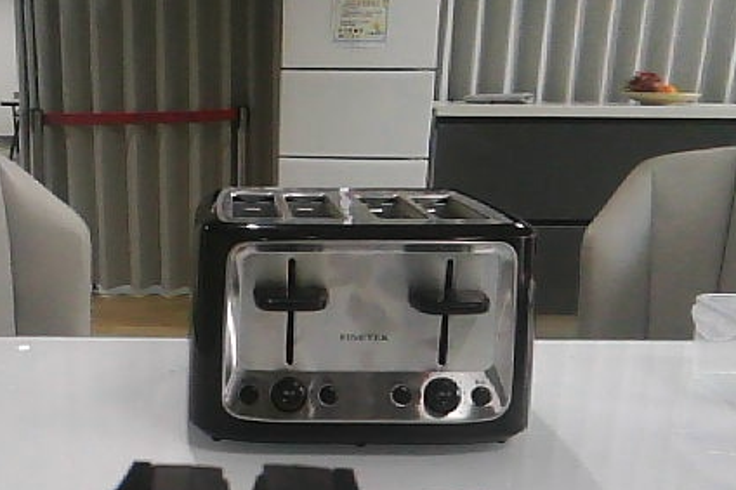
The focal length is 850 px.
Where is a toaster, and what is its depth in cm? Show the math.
Pixel: (363, 315)
Endpoints: (192, 313), (531, 319)
Size in pixels = √((531 − 192)² + (319 − 313)²) = 339 px
True size ≈ 25.0 cm
Distance from the camera = focal length × true size ÷ size in pixels = 850 × 25.0 ÷ 339 = 62.7 cm
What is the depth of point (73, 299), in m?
1.615
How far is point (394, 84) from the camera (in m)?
3.181
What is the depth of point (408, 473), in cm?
62.1
